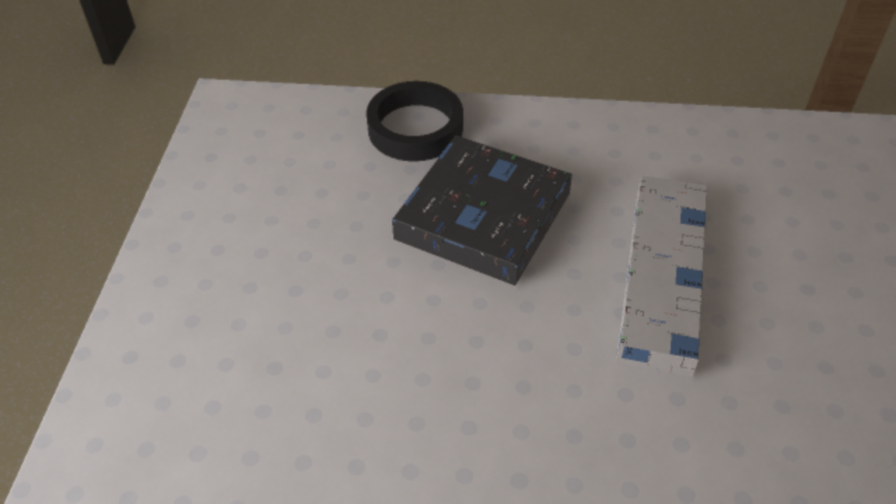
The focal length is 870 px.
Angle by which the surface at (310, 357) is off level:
0 deg
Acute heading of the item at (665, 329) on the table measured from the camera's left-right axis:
77 deg
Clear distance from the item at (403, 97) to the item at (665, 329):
18.7 cm
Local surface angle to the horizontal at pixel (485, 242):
0 deg
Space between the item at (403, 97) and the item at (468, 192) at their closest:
0.9 cm
